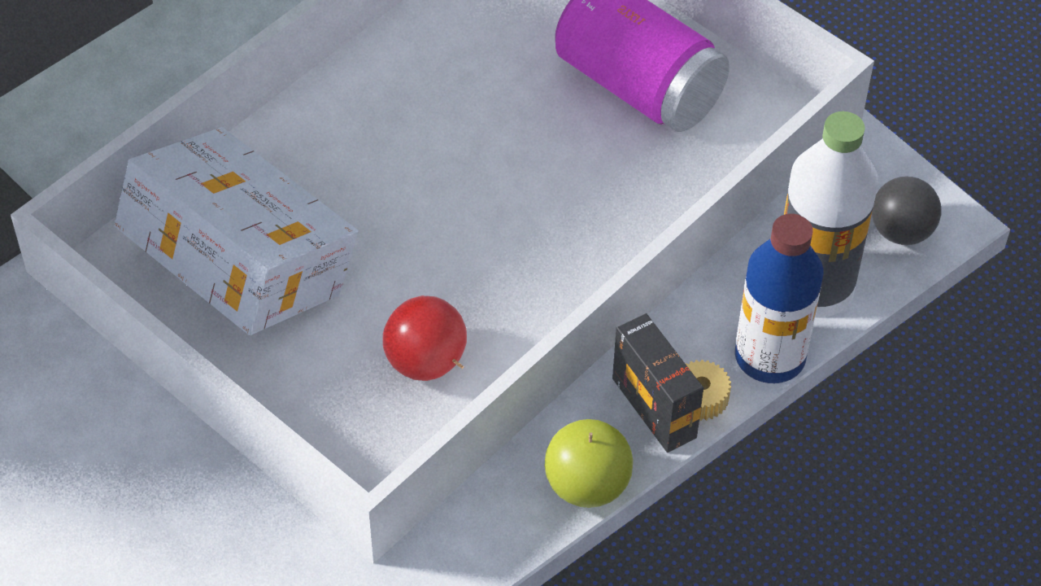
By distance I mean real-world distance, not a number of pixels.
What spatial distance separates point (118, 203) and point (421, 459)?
392mm

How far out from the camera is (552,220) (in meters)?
1.826

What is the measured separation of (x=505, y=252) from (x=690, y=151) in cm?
19.2

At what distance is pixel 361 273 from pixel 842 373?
1211 millimetres

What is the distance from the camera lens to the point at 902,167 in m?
1.868

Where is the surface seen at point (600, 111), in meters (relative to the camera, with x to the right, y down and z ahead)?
(0.069, -0.157, 1.898)

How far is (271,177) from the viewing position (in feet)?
5.793

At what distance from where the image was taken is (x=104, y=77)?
1921 millimetres

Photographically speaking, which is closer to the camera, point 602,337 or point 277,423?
point 277,423

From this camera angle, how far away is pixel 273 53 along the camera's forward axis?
1.866 meters

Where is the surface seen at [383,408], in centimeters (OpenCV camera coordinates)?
(-10.7, 9.0, 171.3)

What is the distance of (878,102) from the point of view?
10.322ft

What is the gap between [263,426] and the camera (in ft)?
5.308

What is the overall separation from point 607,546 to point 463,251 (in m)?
0.976

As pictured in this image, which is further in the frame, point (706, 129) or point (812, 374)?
point (706, 129)

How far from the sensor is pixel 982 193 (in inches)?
119.96

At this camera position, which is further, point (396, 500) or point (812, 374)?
point (812, 374)
